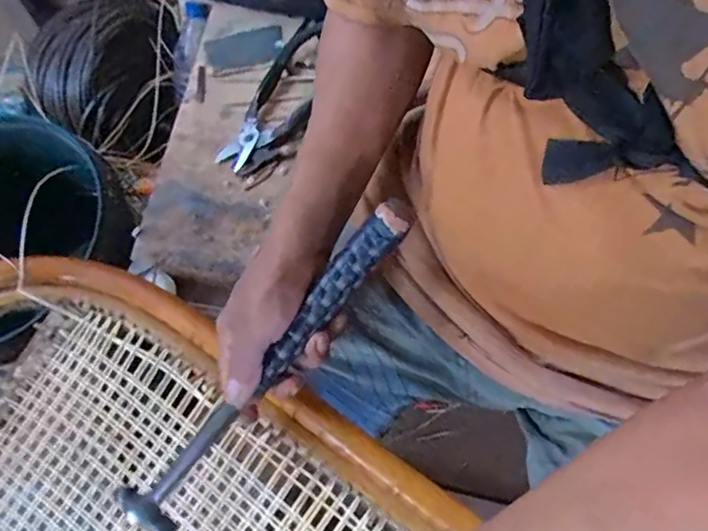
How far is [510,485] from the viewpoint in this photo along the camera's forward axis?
748mm

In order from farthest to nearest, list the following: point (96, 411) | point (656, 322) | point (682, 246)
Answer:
point (96, 411) > point (656, 322) > point (682, 246)

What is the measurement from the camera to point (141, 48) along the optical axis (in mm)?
866

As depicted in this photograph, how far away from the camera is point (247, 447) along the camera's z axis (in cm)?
45.1

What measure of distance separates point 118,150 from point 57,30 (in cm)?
20.8

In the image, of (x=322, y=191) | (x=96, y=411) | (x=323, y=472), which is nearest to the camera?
(x=322, y=191)

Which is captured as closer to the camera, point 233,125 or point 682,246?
point 682,246

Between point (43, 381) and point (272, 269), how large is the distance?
0.28 m

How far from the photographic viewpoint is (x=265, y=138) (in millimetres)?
624

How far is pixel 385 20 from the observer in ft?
1.28

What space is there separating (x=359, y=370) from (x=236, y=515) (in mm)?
156

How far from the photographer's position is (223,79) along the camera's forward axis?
26.46 inches

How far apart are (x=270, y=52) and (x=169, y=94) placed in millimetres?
269

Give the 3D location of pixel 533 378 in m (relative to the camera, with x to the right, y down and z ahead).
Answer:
(0.133, 0.084, 0.401)

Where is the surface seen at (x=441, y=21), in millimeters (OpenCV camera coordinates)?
(49, -137, 302)

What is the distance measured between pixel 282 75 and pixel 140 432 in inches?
17.09

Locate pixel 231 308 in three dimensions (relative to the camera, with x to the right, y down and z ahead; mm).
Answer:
(-85, 30, 375)

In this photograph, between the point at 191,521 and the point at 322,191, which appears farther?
the point at 191,521

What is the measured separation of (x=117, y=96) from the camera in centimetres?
86.0

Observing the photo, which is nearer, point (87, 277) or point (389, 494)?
point (389, 494)

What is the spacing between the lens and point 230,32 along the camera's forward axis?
2.257 ft

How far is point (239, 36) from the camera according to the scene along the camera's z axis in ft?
2.24

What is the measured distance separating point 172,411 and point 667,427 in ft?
1.24
